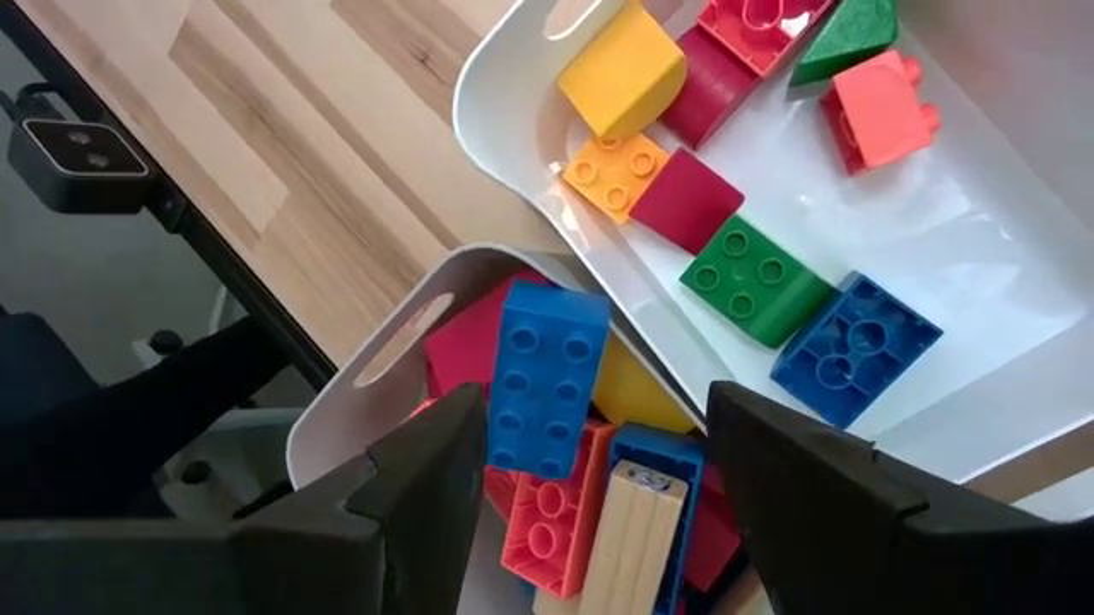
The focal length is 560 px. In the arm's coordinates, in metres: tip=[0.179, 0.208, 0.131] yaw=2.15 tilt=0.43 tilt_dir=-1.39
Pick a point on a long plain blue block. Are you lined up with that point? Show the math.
Long plain blue block: at (667, 451)
Where the gripper would land: (703, 305)
Error right in the picture ~ -0.006 m
Error up in the picture ~ -0.047 m
Picture right, in the arm's axes = (cos(yaw), sin(yaw)) = (cos(2.15), sin(2.15)) = (-0.547, 0.837)
Picture up, in the arm's axes = (-sin(yaw), cos(yaw)) = (-0.837, -0.547)
Move = error right * picture right + error up * picture up = -0.006 * (-0.547, 0.837) + (-0.047) * (-0.837, -0.547) = (0.043, 0.021) m
Goal = tip + move = (0.179, 0.208) + (0.043, 0.021) = (0.222, 0.229) m
Length of the move = sqrt(0.043**2 + 0.021**2) = 0.048 m
Lined up (within 0.02 m)? 0.048 >= 0.02, so no
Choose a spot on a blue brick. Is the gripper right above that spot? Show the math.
Blue brick: at (867, 335)
Where the gripper would land: (703, 305)
Error right in the picture ~ 0.057 m
Error up in the picture ~ -0.008 m
Picture right, in the arm's axes = (cos(yaw), sin(yaw)) = (cos(2.15), sin(2.15)) = (-0.547, 0.837)
Picture up, in the arm's axes = (-sin(yaw), cos(yaw)) = (-0.837, -0.547)
Move = error right * picture right + error up * picture up = 0.057 * (-0.547, 0.837) + (-0.008) * (-0.837, -0.547) = (-0.024, 0.052) m
Goal = tip + move = (0.179, 0.208) + (-0.024, 0.052) = (0.155, 0.260) m
Length of the move = sqrt((-0.024)**2 + 0.052**2) = 0.057 m
Lined up (within 0.02 m)? 0.057 >= 0.02, so no
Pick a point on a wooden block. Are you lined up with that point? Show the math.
Wooden block: at (643, 503)
Where the gripper would land: (703, 305)
Error right in the picture ~ -0.010 m
Error up in the picture ~ -0.061 m
Picture right, in the arm's axes = (cos(yaw), sin(yaw)) = (cos(2.15), sin(2.15)) = (-0.547, 0.837)
Picture up, in the arm's axes = (-sin(yaw), cos(yaw)) = (-0.837, -0.547)
Move = error right * picture right + error up * picture up = -0.010 * (-0.547, 0.837) + (-0.061) * (-0.837, -0.547) = (0.057, 0.025) m
Goal = tip + move = (0.179, 0.208) + (0.057, 0.025) = (0.236, 0.233) m
Length of the move = sqrt(0.057**2 + 0.025**2) = 0.062 m
Lined up (within 0.02 m)? 0.062 >= 0.02, so no
